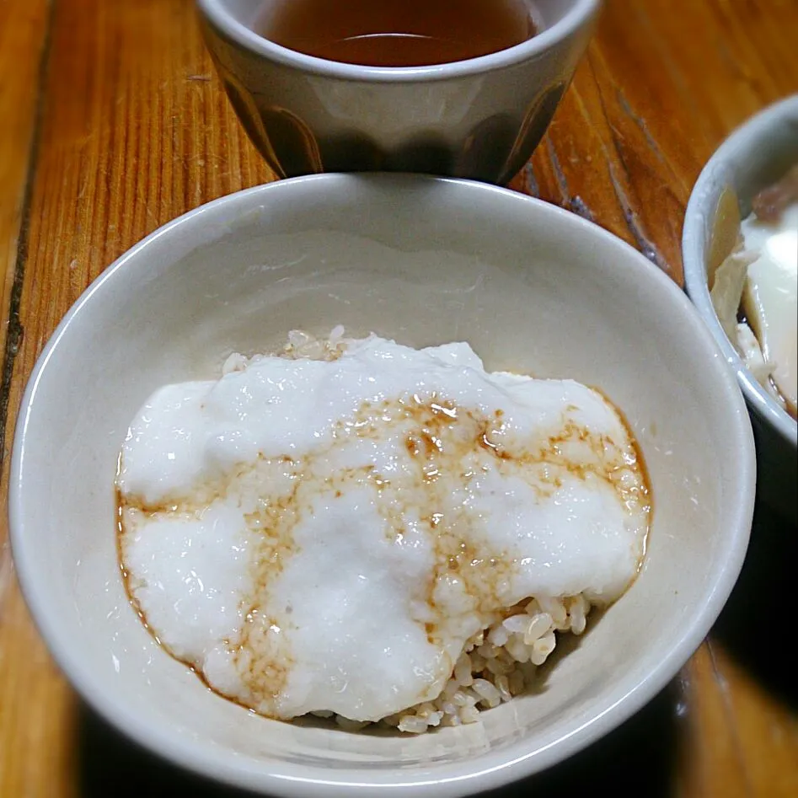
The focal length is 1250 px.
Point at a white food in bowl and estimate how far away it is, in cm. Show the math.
Pixel: (374, 529)
Endpoints: (121, 538), (648, 516)
Span in pixels = √((648 − 121)² + (538 − 516)²) = 527 px
True span ≈ 10.0 cm
Depth = focal length × true span / span in pixels = 1250 × 10.0 / 527 = 23.7 cm
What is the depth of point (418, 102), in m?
0.250
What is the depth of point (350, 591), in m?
0.229
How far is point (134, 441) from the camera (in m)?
0.255
